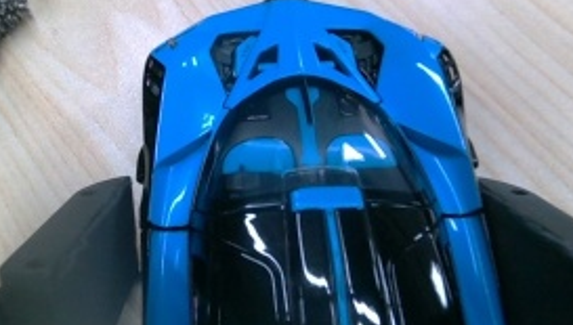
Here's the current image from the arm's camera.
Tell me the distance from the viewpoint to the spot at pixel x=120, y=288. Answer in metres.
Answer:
0.081 meters
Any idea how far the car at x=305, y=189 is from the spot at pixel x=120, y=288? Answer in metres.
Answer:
0.039 meters
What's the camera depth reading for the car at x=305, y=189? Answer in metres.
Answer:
0.075 meters
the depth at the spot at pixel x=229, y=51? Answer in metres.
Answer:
0.090 meters
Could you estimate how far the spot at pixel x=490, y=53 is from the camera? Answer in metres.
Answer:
0.133 meters
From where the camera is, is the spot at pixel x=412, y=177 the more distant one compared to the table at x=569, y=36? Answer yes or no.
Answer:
no
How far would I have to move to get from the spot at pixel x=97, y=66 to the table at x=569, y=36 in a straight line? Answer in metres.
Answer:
0.134 meters
